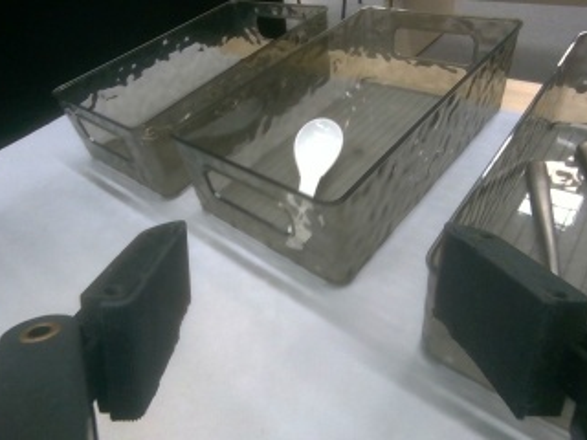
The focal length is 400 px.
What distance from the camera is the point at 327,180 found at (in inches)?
13.36

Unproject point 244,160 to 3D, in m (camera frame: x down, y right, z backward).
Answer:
(-0.054, -0.044, -0.362)

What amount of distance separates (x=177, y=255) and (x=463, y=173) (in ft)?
0.959

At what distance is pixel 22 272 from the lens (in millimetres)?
318

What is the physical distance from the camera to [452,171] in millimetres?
327

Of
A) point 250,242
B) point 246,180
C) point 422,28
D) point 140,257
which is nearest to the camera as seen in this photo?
point 140,257

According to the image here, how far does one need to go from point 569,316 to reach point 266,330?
0.200 m

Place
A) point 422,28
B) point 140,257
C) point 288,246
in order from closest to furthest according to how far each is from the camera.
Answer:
point 140,257
point 288,246
point 422,28

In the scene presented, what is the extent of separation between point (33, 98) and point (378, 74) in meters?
0.497

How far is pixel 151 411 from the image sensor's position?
8.75 inches

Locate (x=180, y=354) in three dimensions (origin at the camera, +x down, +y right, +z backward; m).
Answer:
(0.084, -0.070, -0.246)

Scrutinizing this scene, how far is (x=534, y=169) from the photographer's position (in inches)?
12.18

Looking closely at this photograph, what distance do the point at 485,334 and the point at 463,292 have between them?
1.0 centimetres

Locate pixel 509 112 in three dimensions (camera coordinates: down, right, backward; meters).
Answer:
(-0.098, 0.197, -0.371)

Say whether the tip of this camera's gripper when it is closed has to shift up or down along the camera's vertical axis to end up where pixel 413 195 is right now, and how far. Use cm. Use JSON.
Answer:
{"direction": "up", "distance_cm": 2.4}

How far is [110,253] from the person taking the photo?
1.042ft

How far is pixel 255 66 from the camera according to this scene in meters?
0.373

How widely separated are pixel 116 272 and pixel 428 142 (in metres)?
0.243

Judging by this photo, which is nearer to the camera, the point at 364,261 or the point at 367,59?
the point at 364,261

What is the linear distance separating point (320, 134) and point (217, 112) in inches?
3.61

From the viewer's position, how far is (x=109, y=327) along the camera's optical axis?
0.205 ft

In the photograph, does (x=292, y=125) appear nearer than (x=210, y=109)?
No

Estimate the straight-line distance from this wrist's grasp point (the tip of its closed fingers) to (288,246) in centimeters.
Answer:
15.7

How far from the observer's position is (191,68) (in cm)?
49.3

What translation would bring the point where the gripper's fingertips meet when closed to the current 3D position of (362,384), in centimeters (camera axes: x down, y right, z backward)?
(8.3, 3.3, -10.6)

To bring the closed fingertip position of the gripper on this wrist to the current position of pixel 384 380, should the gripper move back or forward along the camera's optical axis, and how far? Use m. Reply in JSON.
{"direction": "forward", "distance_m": 0.105}

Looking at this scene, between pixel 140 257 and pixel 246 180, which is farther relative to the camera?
pixel 246 180
